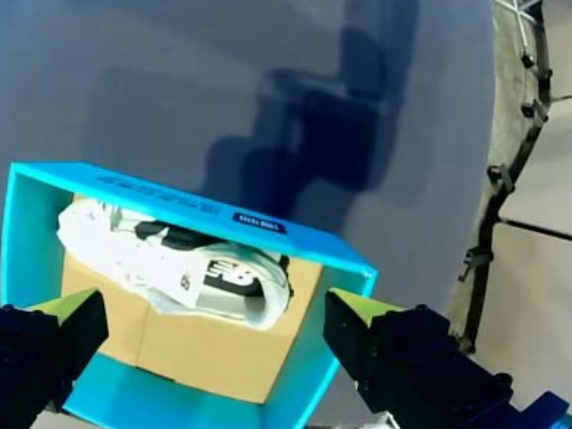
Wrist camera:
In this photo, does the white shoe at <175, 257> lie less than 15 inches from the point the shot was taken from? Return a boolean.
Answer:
true
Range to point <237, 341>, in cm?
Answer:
Roughly 41 centimetres.
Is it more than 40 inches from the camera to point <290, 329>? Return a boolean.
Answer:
false
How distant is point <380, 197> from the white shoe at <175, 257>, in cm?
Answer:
About 27 centimetres.
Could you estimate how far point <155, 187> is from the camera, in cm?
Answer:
Depth: 35 centimetres.
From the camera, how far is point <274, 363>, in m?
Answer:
Around 0.43 metres.
